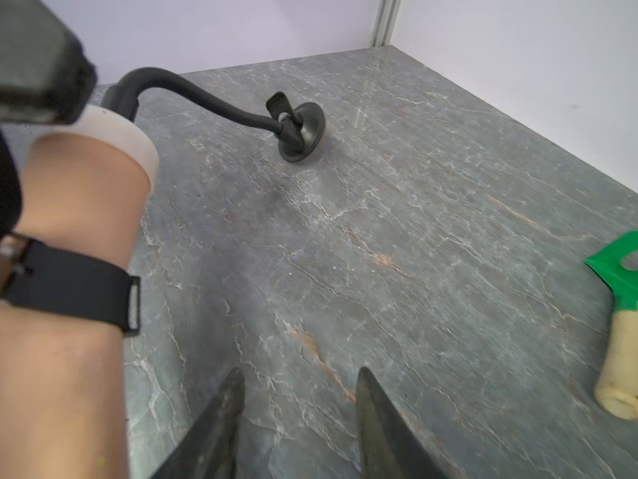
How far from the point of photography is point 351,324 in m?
0.21

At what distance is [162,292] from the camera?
0.20 metres

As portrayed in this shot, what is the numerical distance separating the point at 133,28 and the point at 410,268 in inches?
18.75

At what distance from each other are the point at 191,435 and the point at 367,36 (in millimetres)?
712

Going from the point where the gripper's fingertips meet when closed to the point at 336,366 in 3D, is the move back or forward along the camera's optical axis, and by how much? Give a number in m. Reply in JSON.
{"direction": "forward", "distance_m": 0.095}

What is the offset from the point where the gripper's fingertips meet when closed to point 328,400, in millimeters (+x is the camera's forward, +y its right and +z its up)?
(82, 13, -49)

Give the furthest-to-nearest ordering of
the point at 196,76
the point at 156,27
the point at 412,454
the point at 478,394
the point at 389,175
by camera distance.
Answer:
the point at 196,76, the point at 156,27, the point at 389,175, the point at 478,394, the point at 412,454

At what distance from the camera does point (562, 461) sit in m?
0.18

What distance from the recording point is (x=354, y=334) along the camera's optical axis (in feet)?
0.68

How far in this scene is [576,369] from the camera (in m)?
0.22

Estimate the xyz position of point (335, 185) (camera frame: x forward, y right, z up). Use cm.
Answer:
(30.3, 1.7, 5.8)

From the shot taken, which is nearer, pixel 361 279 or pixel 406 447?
pixel 406 447

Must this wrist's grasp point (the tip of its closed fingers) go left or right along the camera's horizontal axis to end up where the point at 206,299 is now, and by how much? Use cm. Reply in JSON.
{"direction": "left", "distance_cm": 8.1}

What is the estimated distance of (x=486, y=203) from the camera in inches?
12.47

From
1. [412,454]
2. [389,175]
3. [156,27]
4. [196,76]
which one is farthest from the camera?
[196,76]

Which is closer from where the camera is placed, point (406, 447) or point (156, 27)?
point (406, 447)

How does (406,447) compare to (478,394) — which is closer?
(406,447)

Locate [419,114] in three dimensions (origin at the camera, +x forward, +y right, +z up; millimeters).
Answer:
(421, 152, 179)

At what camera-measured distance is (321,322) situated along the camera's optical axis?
20.8 cm

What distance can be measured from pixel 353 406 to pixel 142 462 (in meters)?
0.13

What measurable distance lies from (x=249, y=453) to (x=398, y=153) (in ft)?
1.07

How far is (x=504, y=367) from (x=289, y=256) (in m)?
0.18

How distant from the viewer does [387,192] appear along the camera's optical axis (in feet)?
1.01

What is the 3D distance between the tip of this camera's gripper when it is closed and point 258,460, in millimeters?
95

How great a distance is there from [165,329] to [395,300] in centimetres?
18.0

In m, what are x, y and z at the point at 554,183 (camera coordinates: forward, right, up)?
(0.356, 0.290, 0.065)

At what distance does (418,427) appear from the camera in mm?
178
